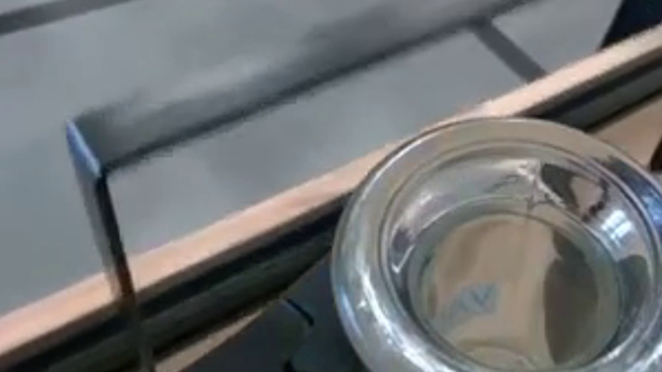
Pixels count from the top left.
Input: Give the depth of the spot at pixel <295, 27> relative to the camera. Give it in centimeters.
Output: 171.2 centimeters.
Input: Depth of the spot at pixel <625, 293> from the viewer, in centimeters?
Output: 7.5 centimeters.
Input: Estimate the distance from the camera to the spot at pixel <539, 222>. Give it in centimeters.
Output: 8.0 centimeters.
